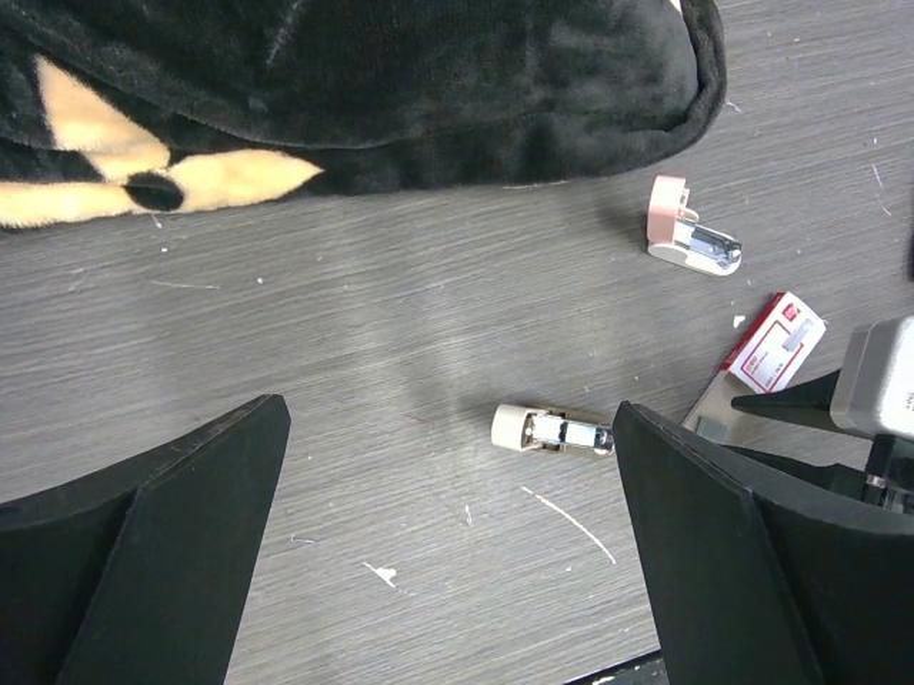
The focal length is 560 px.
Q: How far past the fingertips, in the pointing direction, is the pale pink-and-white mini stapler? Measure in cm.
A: 18.8 cm or so.
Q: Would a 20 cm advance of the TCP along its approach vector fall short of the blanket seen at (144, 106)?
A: no
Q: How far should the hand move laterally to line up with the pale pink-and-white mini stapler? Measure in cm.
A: For the pale pink-and-white mini stapler: 14.0 cm to the right.
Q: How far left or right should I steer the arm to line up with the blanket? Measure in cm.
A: Close to 12.9 cm to the left.
